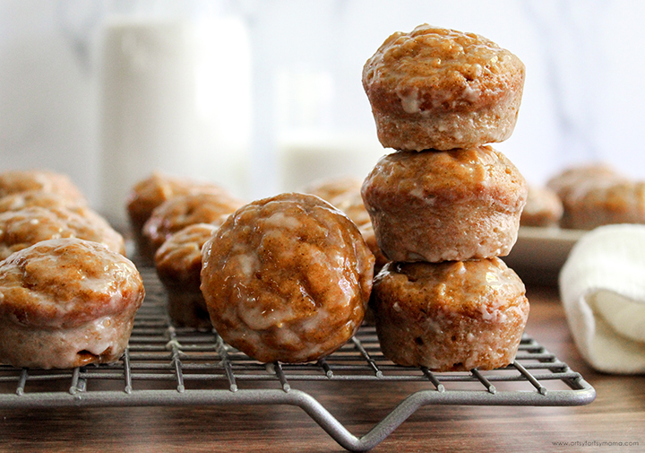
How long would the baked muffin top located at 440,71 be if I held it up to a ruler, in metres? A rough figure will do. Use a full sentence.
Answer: End to end, the baked muffin top located at 440,71 spans about 0.05 meters.
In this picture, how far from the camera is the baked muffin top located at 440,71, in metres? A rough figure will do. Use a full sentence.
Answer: The baked muffin top located at 440,71 has a depth from the camera of 0.34 meters.
